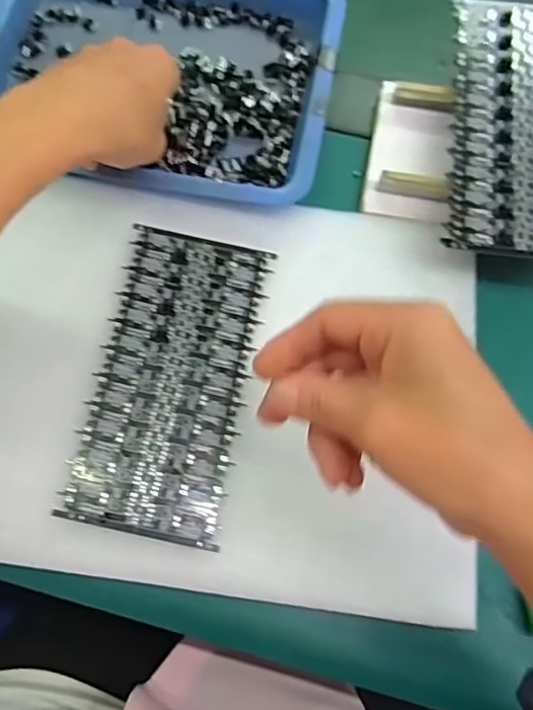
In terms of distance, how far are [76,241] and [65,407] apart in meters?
0.095

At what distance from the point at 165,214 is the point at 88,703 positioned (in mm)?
338

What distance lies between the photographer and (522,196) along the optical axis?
0.344 meters

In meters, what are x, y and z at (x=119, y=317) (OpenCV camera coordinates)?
(-0.080, -0.020, 0.326)

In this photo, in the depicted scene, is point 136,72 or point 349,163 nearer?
point 136,72

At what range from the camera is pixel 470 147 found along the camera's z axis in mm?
352

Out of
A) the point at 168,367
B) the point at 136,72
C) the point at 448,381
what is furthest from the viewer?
the point at 168,367

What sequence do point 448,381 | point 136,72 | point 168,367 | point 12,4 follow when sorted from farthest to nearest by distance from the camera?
point 12,4
point 168,367
point 136,72
point 448,381

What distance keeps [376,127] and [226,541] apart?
267 millimetres

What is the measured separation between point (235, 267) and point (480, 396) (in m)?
0.180

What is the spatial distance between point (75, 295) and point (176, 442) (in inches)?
3.86

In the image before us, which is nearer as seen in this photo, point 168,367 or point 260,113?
point 168,367

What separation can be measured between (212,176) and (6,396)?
0.571 feet

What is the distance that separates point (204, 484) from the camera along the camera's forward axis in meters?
0.305

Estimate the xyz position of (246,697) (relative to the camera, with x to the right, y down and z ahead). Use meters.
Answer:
(-0.014, 0.227, 0.403)

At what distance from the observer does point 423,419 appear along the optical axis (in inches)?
7.74

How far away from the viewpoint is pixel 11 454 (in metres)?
0.306

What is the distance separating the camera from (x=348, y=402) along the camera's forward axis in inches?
8.31

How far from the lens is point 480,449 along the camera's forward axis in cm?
19.0

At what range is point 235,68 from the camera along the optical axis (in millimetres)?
398

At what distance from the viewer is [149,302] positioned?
33.1cm

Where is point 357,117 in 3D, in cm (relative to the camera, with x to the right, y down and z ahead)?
(5.6, -15.0, 39.7)

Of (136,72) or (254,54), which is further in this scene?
(254,54)
